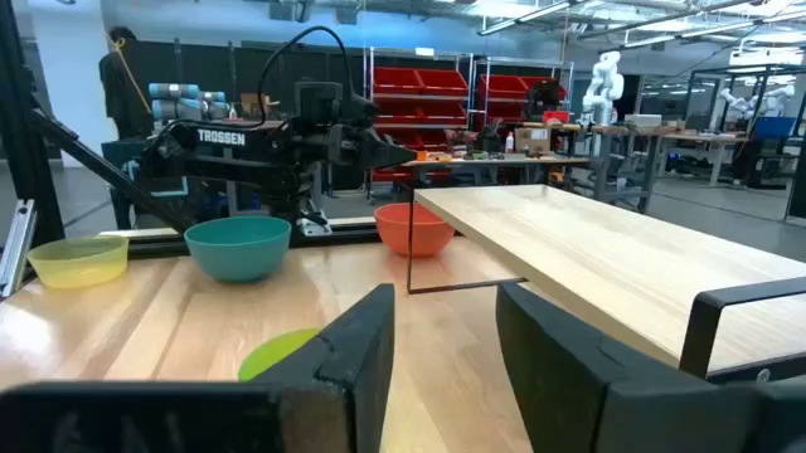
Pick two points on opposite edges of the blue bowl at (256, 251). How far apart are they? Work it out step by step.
Real size ≈ 12.9 cm
Opposite edges: (189, 249), (286, 249)
Apparent size = 286 − 189 = 97 px
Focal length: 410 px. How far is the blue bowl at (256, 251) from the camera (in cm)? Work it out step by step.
Distance from the camera = focal length × real size / apparent size = 410 × 12.9 / 97 = 54.5 cm
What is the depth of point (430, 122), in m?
4.25
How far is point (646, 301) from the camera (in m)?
0.23
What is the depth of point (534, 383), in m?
0.08
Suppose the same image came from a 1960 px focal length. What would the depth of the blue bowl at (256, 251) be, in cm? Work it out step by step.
Distance from the camera = focal length × real size / apparent size = 1960 × 12.9 / 97 = 260.7 cm
